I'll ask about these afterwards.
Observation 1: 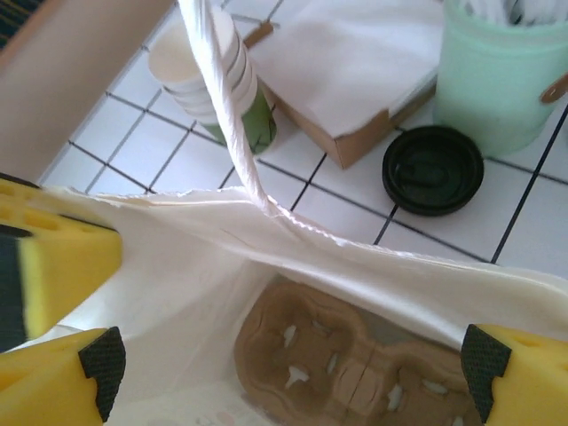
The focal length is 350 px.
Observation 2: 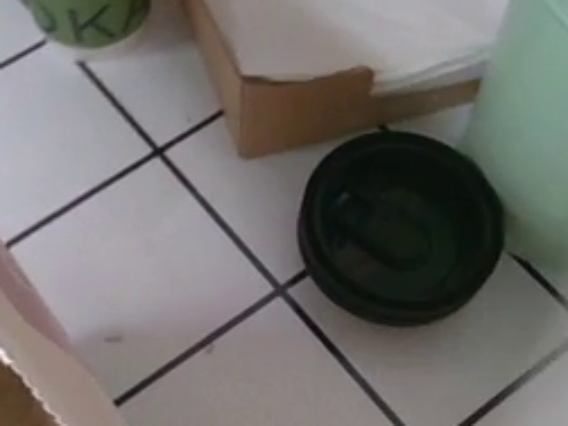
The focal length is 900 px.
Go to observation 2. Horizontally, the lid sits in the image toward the right.
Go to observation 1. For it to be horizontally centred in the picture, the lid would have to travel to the left.
